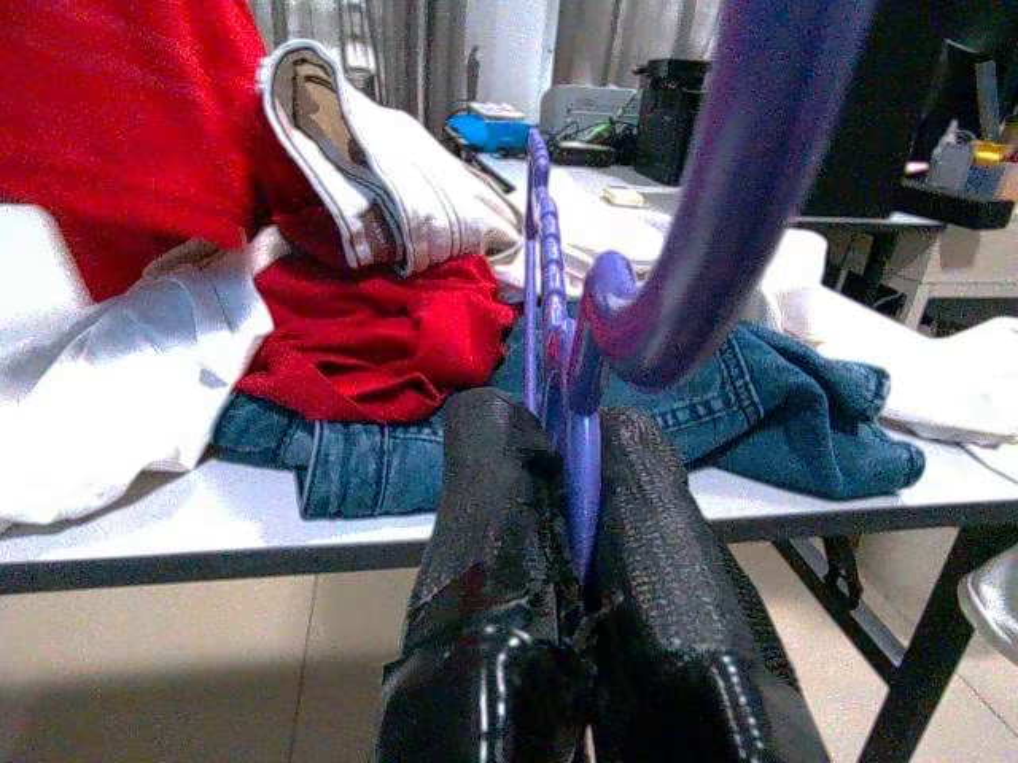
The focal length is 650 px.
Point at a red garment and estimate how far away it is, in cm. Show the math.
Location: (379, 345)
Endpoints: (268, 339), (500, 339)
Size in pixels = 500 − 268 = 232 px
Real size ≈ 12.0 cm
Depth = focal length × real size ÷ size in pixels = 650 × 12.0 ÷ 232 = 33.6 cm
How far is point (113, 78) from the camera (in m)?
0.270
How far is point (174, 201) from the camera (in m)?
0.296
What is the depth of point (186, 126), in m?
0.289
